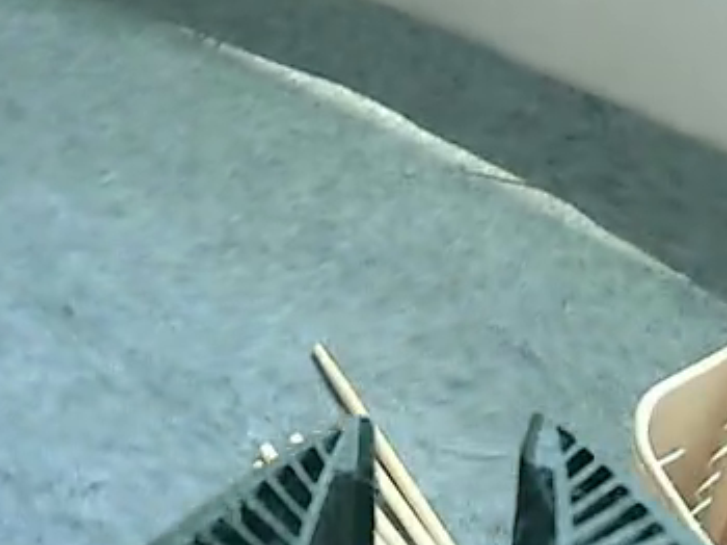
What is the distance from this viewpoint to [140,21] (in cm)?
58.9

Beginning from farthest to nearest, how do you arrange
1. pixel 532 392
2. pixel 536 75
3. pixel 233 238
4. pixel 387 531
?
pixel 536 75, pixel 233 238, pixel 532 392, pixel 387 531

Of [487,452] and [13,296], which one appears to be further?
[13,296]

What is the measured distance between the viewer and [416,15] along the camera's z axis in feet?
1.943

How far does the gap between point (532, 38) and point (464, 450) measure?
0.902ft

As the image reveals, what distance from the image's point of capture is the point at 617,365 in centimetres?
40.4

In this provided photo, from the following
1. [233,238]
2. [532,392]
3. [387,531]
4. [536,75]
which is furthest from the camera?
[536,75]

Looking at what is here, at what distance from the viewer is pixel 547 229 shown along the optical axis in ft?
1.512

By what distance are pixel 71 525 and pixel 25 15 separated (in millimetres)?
360

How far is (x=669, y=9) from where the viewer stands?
1.551ft

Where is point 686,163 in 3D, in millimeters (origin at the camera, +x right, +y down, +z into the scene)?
(174, -59, 493)

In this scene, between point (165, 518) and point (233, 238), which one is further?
point (233, 238)

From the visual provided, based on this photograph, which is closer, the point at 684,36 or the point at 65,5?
the point at 684,36

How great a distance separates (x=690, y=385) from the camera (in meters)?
0.206

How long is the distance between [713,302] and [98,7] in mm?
413

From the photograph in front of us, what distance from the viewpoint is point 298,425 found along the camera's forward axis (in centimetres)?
38.5

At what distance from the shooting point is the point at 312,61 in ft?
1.839

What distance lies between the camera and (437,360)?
1.333 feet

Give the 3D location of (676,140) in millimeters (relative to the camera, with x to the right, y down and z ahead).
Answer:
(173, -73, 506)

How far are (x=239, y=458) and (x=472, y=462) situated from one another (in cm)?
9.2

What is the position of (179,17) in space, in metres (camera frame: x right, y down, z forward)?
(-0.114, -0.158, 0.593)

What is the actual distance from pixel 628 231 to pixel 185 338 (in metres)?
0.219

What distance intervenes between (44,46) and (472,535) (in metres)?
0.394
